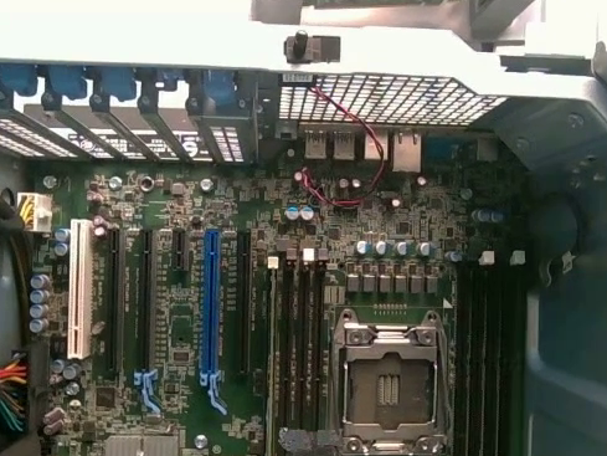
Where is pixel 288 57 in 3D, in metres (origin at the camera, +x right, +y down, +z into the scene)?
(-0.005, -0.059, 0.172)

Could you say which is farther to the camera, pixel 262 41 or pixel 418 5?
pixel 418 5

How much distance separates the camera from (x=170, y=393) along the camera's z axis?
306mm

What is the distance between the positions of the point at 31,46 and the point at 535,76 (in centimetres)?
18.4

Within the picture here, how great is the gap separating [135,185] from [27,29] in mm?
155

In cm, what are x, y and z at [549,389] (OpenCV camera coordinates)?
(15.1, 10.0, 29.9)

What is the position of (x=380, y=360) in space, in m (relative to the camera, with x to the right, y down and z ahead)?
(0.050, 0.086, 0.314)

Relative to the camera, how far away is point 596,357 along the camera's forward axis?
0.26 m

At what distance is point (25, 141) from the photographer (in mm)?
260

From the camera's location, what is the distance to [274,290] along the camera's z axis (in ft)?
1.01

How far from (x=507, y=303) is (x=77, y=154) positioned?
11.36 inches

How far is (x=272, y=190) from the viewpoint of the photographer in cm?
32.0

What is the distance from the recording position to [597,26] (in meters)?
0.36

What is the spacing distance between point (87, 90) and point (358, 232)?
0.18 metres

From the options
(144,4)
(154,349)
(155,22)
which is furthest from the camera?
(144,4)

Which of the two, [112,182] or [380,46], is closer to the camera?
[380,46]

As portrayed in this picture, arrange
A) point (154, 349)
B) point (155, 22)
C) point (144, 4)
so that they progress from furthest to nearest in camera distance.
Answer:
point (144, 4) → point (154, 349) → point (155, 22)

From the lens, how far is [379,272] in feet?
1.05

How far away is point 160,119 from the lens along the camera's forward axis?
0.728 ft

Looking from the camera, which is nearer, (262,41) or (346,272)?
(262,41)

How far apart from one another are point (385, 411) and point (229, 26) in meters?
0.25

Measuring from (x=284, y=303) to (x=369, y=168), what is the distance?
104mm

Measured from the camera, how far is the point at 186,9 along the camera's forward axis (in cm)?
33.7
